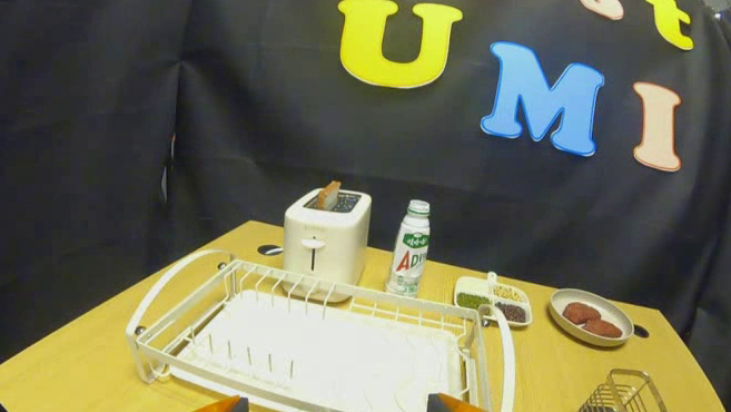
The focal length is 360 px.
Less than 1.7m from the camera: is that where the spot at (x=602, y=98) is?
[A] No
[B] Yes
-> B
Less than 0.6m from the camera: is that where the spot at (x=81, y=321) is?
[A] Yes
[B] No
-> A
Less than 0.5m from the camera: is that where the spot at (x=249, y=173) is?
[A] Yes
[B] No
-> B
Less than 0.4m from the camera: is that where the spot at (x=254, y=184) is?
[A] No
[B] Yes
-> A
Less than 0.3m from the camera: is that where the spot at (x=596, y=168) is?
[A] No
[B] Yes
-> A
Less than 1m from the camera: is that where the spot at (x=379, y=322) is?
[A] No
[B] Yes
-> B
